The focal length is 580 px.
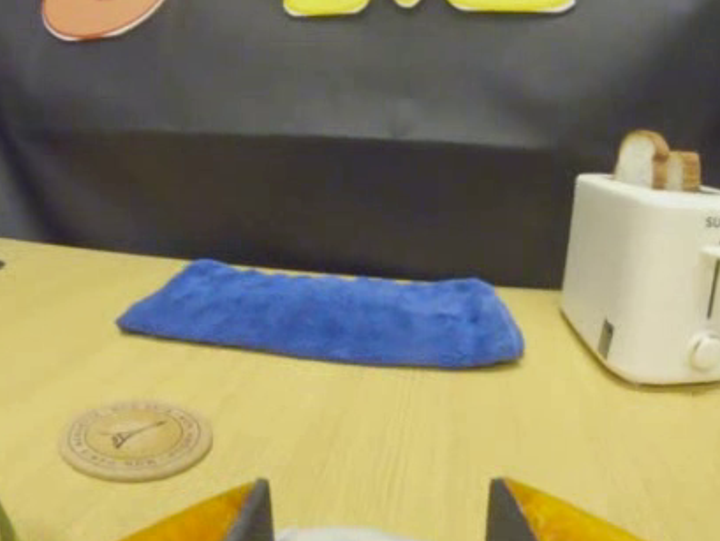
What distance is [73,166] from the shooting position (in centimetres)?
78.3

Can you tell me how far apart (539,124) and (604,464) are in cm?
42.7

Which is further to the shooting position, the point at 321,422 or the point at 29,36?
the point at 29,36

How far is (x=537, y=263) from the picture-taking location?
2.049 ft

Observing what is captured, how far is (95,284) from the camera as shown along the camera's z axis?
605 mm

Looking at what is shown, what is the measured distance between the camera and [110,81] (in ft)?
2.40

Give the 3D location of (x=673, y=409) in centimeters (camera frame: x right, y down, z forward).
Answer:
(22.1, 11.6, 34.5)

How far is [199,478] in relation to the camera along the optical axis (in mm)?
271

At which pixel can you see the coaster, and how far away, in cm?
(136,441), 29.3 cm

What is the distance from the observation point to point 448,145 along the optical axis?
0.61 m

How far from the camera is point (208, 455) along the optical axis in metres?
0.29

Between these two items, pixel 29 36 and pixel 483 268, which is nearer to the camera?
pixel 483 268

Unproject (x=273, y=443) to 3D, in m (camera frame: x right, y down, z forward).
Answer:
(-0.051, 0.115, 0.313)

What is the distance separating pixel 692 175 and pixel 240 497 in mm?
447

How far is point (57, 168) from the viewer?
2.608 ft

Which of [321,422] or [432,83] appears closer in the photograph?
[321,422]

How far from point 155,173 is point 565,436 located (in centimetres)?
64.3

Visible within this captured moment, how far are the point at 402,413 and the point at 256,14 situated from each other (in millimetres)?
589
